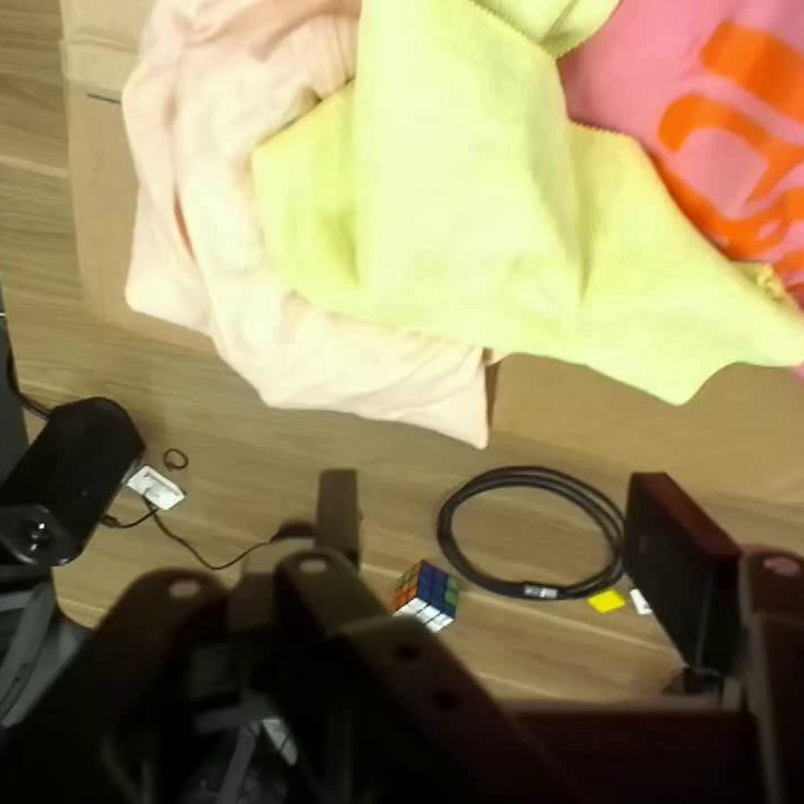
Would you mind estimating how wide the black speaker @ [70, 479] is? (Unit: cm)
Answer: 11.1 cm.
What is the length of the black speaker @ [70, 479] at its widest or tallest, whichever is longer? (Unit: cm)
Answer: 20.2 cm.
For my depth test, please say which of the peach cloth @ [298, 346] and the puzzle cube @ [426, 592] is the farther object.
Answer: The puzzle cube.
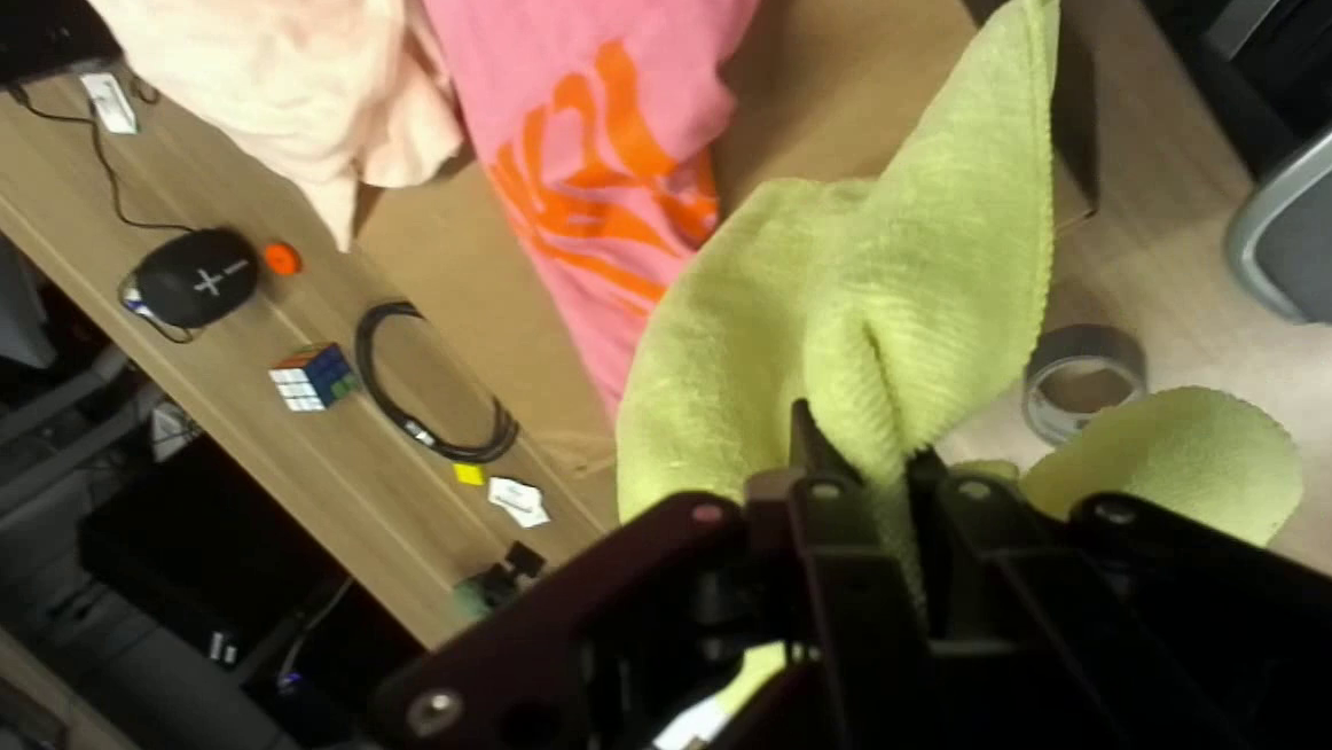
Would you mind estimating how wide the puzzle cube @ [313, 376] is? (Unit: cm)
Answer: 8.7 cm.
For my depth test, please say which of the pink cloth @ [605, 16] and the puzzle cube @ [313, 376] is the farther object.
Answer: The puzzle cube.
